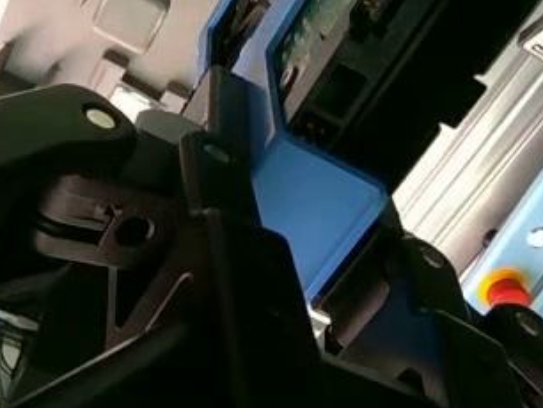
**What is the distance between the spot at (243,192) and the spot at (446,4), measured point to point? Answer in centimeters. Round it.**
Roughly 5 centimetres in a straight line.

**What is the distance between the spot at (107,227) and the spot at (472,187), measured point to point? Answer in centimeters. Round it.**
Roughly 47 centimetres in a straight line.

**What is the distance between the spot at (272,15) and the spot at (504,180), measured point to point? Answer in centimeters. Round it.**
Roughly 41 centimetres in a straight line.

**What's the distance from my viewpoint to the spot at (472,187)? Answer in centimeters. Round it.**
54 centimetres.

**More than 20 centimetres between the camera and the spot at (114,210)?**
No.

